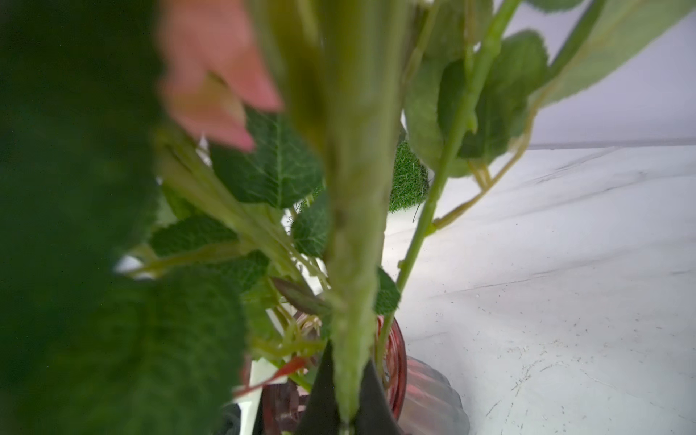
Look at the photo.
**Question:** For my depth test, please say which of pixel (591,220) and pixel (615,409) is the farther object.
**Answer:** Pixel (591,220)

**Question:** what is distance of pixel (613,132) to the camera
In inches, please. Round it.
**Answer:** Approximately 15 inches

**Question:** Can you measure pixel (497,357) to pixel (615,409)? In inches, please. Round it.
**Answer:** Approximately 4 inches

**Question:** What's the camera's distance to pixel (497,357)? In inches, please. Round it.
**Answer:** Approximately 11 inches

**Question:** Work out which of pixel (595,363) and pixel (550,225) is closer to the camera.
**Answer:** Pixel (595,363)

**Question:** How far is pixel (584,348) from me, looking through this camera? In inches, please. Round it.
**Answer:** Approximately 10 inches

